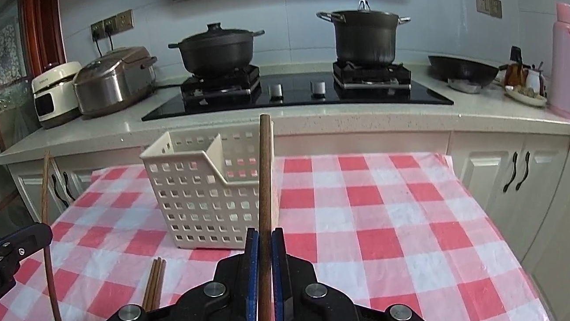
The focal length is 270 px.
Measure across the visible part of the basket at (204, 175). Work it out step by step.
True size ≈ 16.0 cm
Edge pixels: (199, 128), (199, 247)
Size in pixels = 247 − 128 = 119 px
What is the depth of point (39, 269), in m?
0.318
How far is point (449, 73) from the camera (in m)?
0.754
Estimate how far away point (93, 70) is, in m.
0.741
